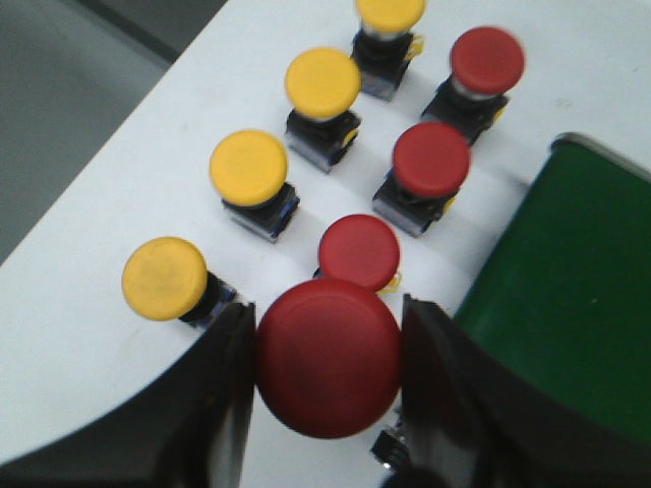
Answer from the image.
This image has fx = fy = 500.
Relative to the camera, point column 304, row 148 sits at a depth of 0.304 metres.
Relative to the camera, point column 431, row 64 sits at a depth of 0.340 metres.
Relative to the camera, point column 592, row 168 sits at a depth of 0.242 metres.
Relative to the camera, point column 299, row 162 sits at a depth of 0.321 metres.
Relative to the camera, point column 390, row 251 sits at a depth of 0.227 metres.
